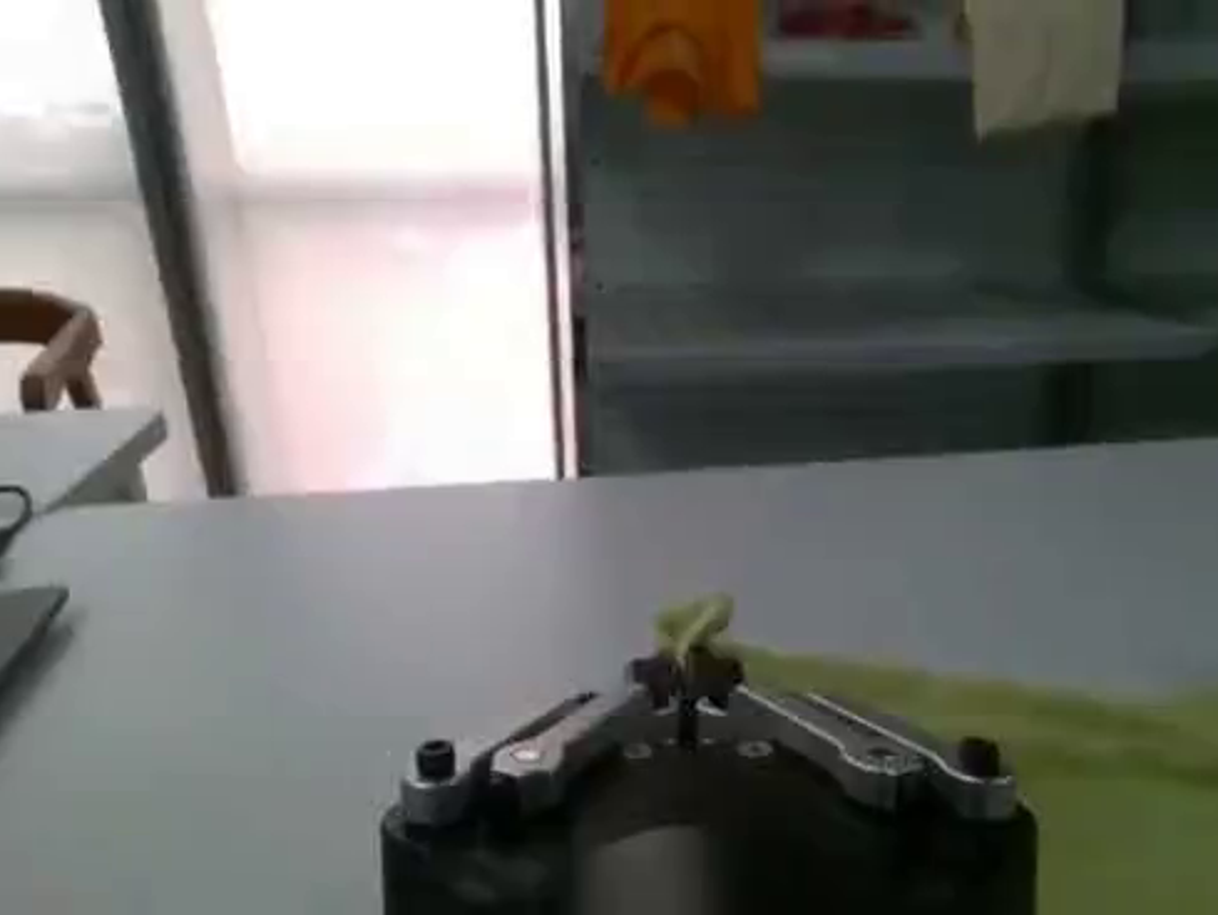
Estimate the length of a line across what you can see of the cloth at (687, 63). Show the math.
Physical span ≈ 17.7 cm
Opposite edges: (605, 63), (759, 63)
Span in the image = 759 − 605 = 154 px
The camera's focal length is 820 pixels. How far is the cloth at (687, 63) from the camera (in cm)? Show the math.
Depth = focal length × physical span ÷ span in the image = 820 × 17.7 ÷ 154 = 94.2 cm
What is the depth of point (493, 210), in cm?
151.2
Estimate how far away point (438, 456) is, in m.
1.684
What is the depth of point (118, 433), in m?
0.611
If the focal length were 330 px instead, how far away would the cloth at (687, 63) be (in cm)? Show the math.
Depth = focal length × physical span ÷ span in the image = 330 × 17.7 ÷ 154 = 37.9 cm
